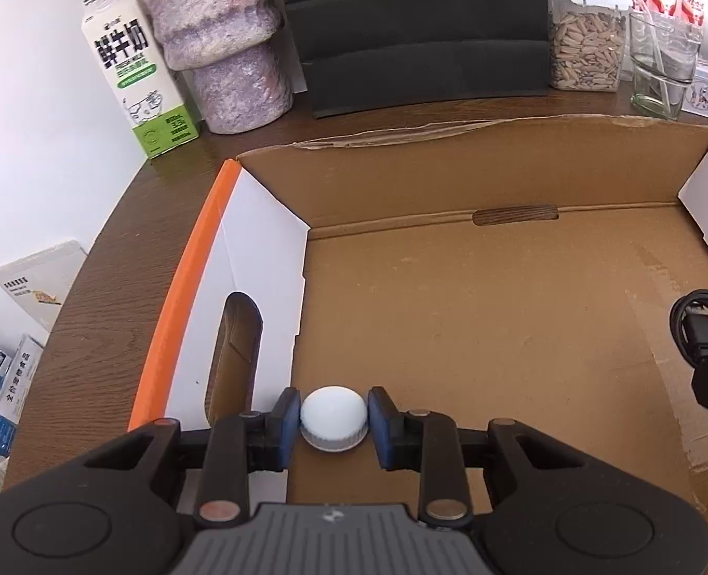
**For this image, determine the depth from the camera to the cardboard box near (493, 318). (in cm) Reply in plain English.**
The range from the camera to the cardboard box near (493, 318) is 19.2 cm.

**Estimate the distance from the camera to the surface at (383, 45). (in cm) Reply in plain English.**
The distance between the lens and the surface at (383, 45) is 32.2 cm.

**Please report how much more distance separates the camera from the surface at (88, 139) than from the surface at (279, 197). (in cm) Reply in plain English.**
The depth gap between the surface at (279, 197) and the farther surface at (88, 139) is 27.1 cm.

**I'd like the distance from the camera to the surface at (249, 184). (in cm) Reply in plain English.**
Measured from the camera, the surface at (249, 184) is 19.7 cm away.

